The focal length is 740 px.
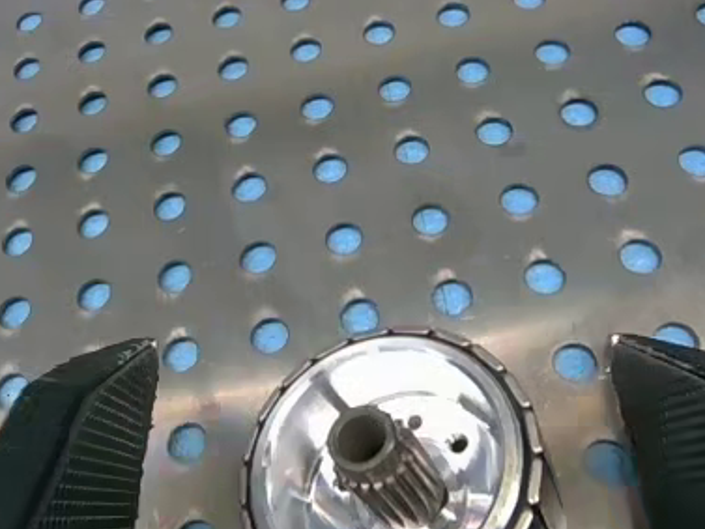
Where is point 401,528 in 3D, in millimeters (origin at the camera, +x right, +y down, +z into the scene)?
(6, 31, 88)

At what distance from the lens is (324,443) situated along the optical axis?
0.094m

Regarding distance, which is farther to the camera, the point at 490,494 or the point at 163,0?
the point at 163,0

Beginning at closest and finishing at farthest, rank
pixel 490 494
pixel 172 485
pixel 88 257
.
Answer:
pixel 490 494, pixel 172 485, pixel 88 257

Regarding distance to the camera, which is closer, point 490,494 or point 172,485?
point 490,494

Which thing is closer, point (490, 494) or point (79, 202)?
point (490, 494)

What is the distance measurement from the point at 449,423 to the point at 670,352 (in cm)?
2.8

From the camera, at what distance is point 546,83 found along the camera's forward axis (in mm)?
147

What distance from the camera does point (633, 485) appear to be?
0.353 feet

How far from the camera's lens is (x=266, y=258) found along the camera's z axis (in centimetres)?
13.4

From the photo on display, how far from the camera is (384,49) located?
15.5 cm

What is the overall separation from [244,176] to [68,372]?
0.064m

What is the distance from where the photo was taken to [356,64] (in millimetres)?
154

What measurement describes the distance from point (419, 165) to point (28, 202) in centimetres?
7.9

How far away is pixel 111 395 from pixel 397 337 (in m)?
0.037

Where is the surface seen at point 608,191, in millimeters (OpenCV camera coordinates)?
(45, -13, 134)

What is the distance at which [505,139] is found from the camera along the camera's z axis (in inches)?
5.59

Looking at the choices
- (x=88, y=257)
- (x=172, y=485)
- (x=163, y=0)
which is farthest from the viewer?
(x=163, y=0)

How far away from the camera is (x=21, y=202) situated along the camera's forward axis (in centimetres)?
14.6

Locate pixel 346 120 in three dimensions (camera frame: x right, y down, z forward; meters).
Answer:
(-0.001, -0.028, 0.147)

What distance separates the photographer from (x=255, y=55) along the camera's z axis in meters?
0.158

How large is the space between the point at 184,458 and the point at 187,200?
5.0 centimetres

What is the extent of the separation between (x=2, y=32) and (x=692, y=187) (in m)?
0.155
